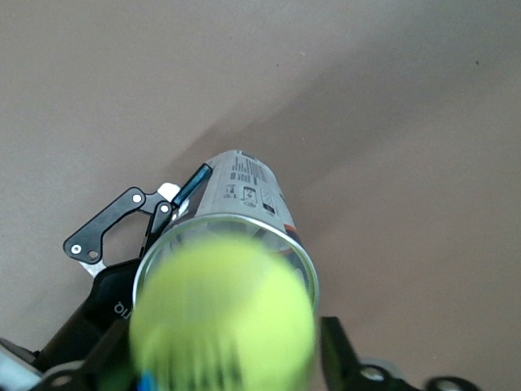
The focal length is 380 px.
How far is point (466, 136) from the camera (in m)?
0.36
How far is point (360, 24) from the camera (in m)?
0.32
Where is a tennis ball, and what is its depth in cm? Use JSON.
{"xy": [223, 327], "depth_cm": 11.1}
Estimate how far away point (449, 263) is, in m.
0.39
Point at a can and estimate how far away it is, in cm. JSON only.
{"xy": [241, 200], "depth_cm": 16.6}
